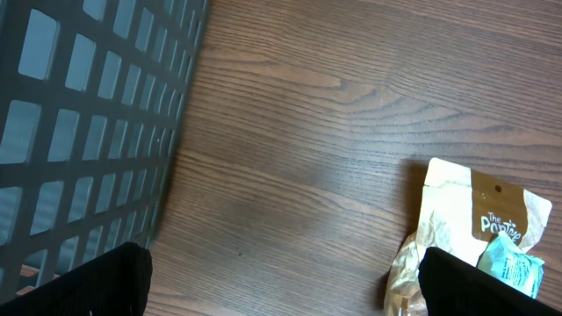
point (104, 147) or point (538, 106) in front: point (104, 147)
sensor-to-point (64, 106) distance: 5.3 inches
sensor-to-point (510, 106) distance: 11.7 inches
Distance (point (538, 106), point (328, 166)): 9.0 inches
depth of point (514, 36): 11.7 inches
range to point (507, 95): 11.7 inches
